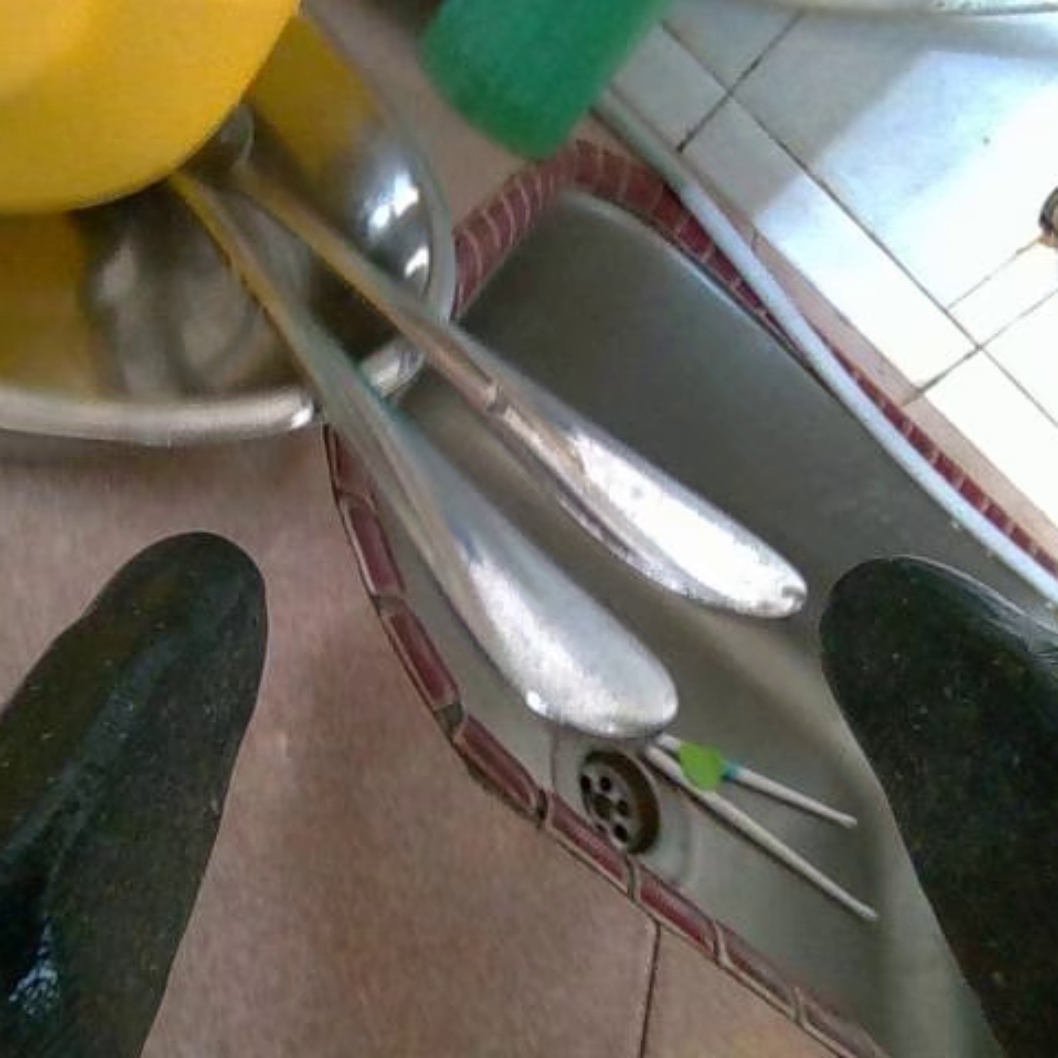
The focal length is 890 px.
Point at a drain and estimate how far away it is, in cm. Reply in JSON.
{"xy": [619, 796], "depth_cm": 39.5}
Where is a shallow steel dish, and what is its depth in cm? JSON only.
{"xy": [23, 394], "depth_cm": 9.6}
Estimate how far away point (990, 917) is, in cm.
7.3
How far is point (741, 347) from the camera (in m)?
0.41
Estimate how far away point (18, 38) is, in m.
0.09
